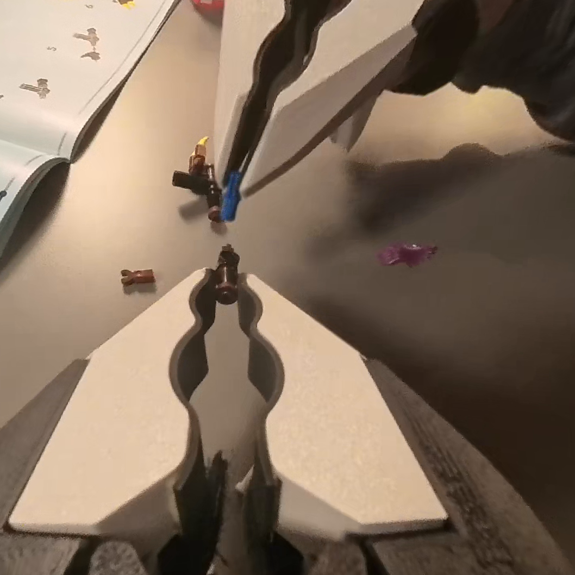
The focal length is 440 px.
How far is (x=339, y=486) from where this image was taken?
0.225ft

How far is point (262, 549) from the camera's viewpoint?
141 millimetres

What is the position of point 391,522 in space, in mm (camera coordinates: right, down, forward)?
(15, 35, 64)

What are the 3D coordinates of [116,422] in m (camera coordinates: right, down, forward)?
(-0.032, 0.025, 0.075)

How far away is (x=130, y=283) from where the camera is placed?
0.18m

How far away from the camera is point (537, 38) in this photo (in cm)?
23.2

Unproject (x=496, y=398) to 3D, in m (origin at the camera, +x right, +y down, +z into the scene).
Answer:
(0.083, 0.047, 0.189)

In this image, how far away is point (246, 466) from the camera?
155 millimetres

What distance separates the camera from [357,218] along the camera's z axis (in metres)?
0.23

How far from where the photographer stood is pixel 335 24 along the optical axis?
134 mm

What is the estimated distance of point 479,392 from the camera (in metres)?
0.19

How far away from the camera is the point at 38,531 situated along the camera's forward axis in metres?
0.06
